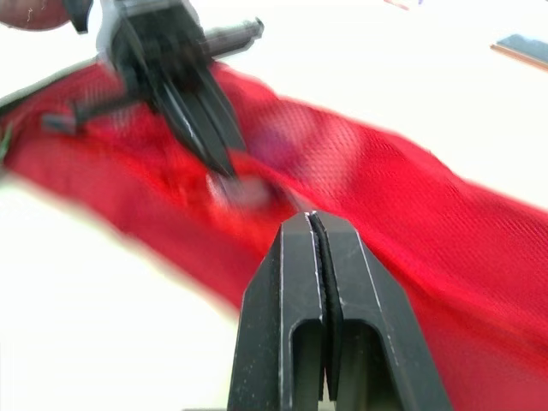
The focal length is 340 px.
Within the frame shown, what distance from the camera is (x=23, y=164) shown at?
0.711 feet

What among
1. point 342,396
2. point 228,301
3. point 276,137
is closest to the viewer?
point 342,396

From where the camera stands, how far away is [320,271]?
67 millimetres

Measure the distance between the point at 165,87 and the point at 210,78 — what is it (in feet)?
0.089

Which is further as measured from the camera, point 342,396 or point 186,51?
point 186,51

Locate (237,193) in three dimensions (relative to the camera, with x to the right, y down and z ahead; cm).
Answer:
(-2.2, -0.7, 18.7)

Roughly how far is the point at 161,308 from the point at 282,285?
0.120 metres

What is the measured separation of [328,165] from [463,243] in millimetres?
89

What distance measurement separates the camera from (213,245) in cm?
18.0

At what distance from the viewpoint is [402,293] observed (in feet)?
0.213

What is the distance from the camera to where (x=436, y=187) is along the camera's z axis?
203 millimetres

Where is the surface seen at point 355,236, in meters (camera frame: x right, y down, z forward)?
(0.018, 0.007, 0.075)

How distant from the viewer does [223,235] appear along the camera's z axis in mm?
184

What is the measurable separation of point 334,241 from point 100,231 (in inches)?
6.35

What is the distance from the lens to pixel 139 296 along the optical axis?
0.542 ft

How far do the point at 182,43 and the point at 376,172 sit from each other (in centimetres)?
13.6

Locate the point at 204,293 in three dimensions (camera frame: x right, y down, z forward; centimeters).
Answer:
(-3.7, 4.4, 16.8)

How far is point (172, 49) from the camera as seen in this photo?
175mm

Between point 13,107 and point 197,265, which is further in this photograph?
point 13,107

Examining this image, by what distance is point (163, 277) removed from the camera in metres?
0.172

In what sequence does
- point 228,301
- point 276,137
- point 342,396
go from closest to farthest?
point 342,396, point 228,301, point 276,137

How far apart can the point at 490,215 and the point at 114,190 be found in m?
0.222
